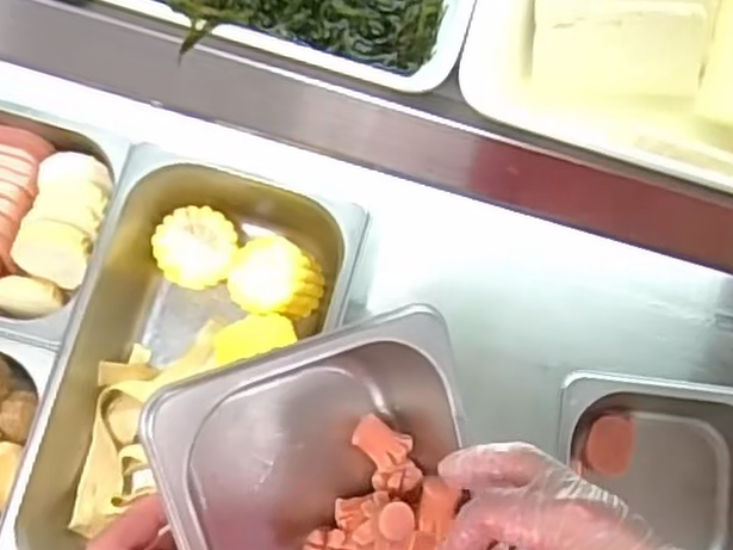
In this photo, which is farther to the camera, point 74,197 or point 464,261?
point 464,261

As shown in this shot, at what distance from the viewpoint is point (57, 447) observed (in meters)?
0.616

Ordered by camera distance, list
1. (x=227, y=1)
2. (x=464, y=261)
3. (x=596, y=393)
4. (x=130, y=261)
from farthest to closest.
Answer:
(x=464, y=261)
(x=130, y=261)
(x=596, y=393)
(x=227, y=1)

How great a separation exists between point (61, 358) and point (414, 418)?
271mm

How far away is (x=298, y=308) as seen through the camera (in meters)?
0.654

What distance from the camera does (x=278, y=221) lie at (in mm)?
719

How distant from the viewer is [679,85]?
378mm

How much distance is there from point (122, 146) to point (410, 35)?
1.117 feet

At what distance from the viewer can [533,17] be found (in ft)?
1.230

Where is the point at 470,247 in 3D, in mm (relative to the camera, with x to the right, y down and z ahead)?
(101, -25, 799)

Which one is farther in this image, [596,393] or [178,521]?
[596,393]

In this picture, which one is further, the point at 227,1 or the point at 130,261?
the point at 130,261

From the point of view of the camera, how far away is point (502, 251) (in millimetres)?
787

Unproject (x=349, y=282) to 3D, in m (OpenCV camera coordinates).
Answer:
(-0.010, 0.007, 0.621)

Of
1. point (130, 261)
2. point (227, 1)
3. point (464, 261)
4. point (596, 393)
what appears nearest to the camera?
point (227, 1)

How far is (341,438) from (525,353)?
0.335 meters

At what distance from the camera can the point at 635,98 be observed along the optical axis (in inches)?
15.04

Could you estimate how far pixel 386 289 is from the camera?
0.815 m

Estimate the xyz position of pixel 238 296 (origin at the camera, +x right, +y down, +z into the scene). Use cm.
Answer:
(-9.2, 1.8, 65.1)

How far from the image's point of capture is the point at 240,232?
684 mm

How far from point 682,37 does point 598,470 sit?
0.365 metres

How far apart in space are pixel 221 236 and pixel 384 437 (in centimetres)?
26.1

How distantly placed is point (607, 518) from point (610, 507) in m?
0.011
